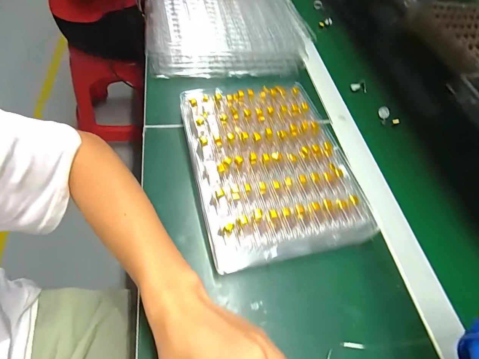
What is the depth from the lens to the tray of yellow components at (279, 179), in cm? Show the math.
Edge pixels: (258, 87), (299, 256)
Real size parallel to the image plane ≈ 23.4 cm
Apparent size = √((299 − 258)² + (256 − 87)²) = 174 px
Focal length ≈ 310 px
Distance from the camera = focal length × real size ÷ apparent size = 310 × 23.4 ÷ 174 = 41.7 cm
